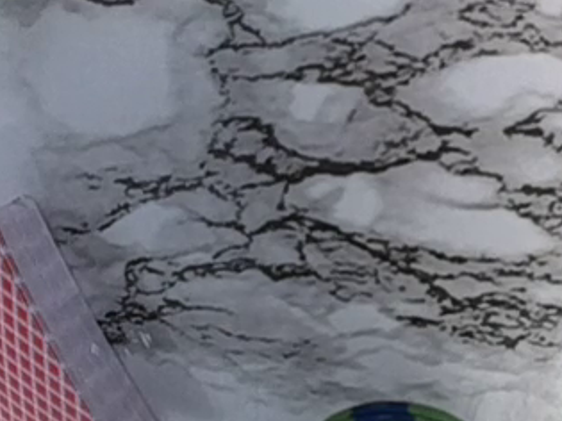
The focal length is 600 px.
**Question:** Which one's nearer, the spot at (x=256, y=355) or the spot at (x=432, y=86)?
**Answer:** the spot at (x=432, y=86)

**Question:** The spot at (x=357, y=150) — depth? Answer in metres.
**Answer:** 0.092 m

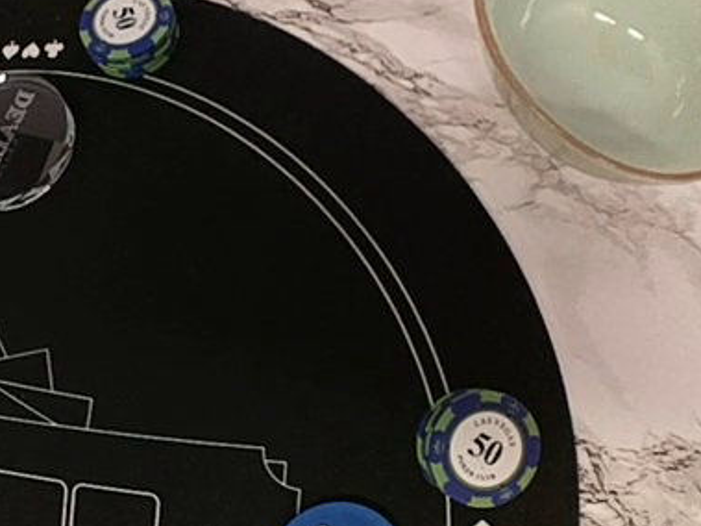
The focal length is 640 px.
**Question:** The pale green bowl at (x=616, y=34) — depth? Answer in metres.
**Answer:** 0.243 m

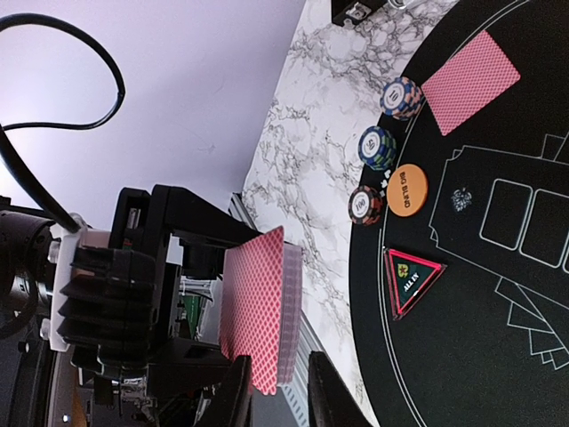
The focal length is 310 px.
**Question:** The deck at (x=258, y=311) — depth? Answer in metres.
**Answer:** 0.126 m

